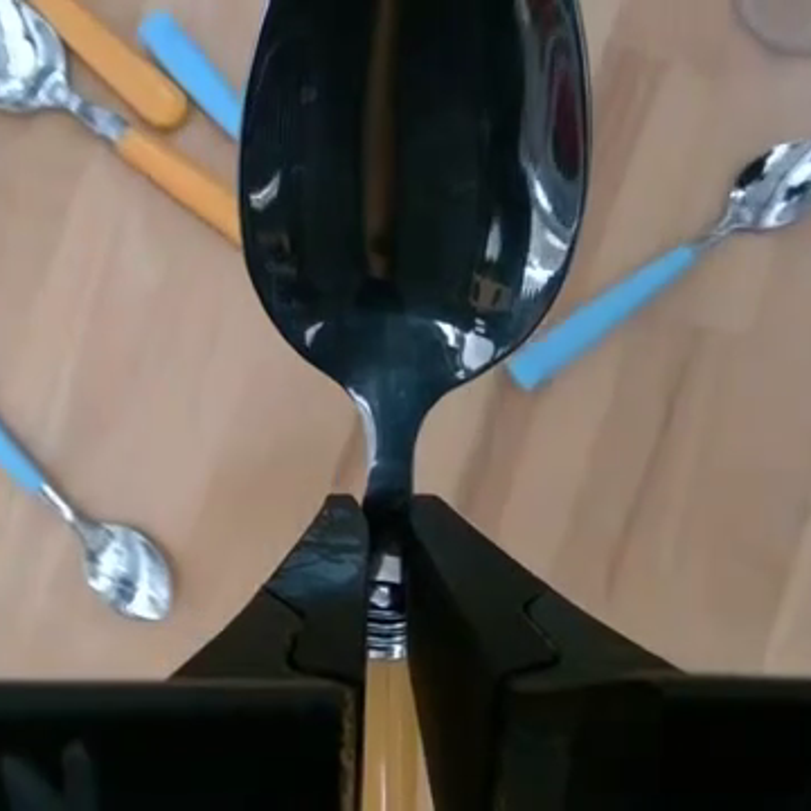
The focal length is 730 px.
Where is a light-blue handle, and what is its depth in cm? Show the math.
Position in the image: (577, 334)
Edge pixels: (515, 377), (696, 248)
Span in pixels = sqrt((696 - 515)**2 + (377 - 248)**2) = 222 px
Actual span ~ 9.1 cm
Distance = focal length * actual span / span in pixels = 730 * 9.1 / 222 = 29.9 cm
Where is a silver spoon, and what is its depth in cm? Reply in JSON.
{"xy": [782, 181], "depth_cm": 28.9}
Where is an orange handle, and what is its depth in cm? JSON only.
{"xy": [152, 93], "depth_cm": 29.8}
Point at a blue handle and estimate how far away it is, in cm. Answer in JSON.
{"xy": [167, 41], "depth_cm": 29.7}
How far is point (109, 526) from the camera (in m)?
0.293
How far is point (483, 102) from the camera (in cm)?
9.0
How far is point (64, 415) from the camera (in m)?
0.298
